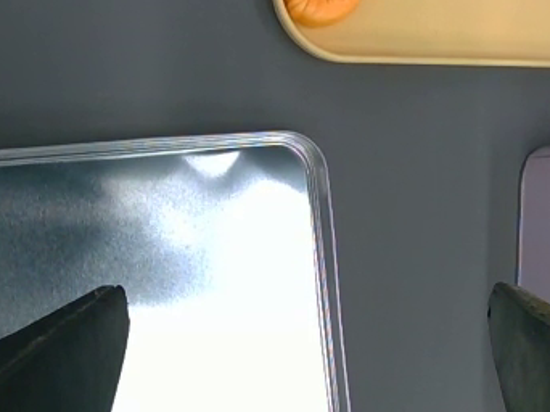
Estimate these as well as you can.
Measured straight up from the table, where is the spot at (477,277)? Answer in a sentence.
It's 0.000m up.
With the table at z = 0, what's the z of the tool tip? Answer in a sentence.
The drop is 0.155m.
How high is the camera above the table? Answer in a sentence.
It's 0.292m up.
